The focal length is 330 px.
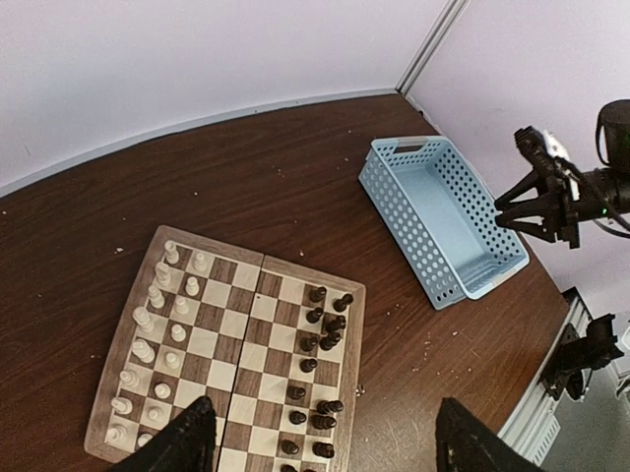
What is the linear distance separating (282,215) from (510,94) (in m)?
0.61

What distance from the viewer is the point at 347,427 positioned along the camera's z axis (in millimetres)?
346

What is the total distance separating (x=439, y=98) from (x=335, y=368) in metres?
0.74

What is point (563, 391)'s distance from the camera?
504 mm

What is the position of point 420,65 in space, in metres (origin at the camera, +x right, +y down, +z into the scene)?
(0.259, -0.481, 0.770)

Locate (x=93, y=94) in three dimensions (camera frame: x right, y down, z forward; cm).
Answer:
(-33.5, -22.0, 36.8)

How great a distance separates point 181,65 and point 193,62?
2.0 cm

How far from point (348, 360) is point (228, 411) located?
0.16 meters

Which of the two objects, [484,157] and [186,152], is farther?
[484,157]

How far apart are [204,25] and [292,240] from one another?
353mm

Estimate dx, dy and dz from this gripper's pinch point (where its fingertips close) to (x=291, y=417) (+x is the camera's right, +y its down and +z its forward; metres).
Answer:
(-0.036, 0.133, 0.233)

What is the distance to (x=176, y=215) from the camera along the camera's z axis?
430 mm

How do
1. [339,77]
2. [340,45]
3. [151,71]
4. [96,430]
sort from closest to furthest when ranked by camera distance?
[96,430] < [151,71] < [340,45] < [339,77]

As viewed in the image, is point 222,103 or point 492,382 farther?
point 222,103

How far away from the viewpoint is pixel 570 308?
637 mm

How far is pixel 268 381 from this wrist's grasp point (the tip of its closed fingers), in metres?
0.28

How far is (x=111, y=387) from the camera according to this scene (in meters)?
0.28

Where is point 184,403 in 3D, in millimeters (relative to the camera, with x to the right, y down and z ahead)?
(-146, 165, 301)

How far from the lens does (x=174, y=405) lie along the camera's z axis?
0.30 metres

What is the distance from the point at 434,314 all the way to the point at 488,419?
0.20 metres

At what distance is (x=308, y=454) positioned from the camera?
0.32m

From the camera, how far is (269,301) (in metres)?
0.39

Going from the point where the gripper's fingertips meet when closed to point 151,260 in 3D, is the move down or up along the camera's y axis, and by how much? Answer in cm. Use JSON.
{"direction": "up", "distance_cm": 3.6}

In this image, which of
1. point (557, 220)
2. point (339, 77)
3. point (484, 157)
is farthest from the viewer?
point (484, 157)

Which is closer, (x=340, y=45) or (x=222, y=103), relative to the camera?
(x=222, y=103)

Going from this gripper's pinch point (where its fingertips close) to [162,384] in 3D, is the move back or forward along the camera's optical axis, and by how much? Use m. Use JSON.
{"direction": "forward", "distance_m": 0.202}

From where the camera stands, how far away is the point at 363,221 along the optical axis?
537mm
